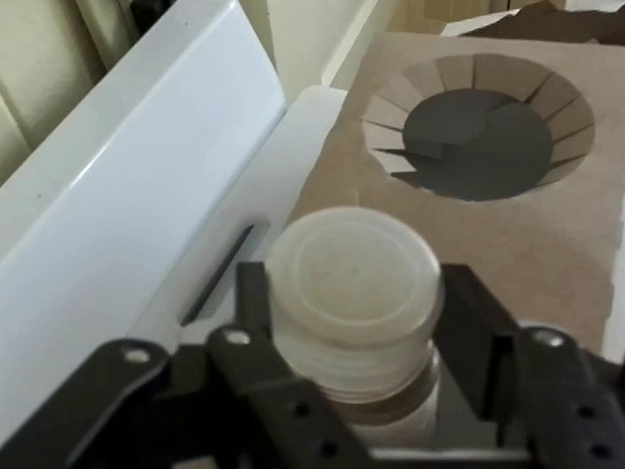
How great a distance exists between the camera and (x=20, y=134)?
331 mm

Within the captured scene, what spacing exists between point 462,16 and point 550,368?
1.686m

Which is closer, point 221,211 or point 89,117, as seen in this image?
point 89,117

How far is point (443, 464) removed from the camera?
0.097 meters

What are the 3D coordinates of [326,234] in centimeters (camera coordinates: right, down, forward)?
(0.3, 0.0, 17.2)

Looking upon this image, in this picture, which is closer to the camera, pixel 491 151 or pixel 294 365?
pixel 294 365

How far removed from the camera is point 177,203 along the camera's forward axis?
0.347 m

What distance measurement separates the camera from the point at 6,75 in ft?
1.026

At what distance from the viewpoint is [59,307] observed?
0.290 m

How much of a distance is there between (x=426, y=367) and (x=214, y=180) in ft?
0.731

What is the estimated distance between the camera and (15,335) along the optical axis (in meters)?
0.272

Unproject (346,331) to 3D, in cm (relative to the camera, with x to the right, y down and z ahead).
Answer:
(0.8, 2.3, 15.6)

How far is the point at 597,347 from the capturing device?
8.05 inches

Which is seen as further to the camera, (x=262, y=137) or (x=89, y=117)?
(x=262, y=137)

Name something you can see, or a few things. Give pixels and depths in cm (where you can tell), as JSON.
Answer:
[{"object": "clear bottle", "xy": [399, 427]}, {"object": "cardboard box", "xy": [535, 268], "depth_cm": 22.3}, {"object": "clear lid", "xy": [349, 282]}]

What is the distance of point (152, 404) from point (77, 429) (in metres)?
0.017

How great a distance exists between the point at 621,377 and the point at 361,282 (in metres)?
0.058

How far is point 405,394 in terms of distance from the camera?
0.173 meters
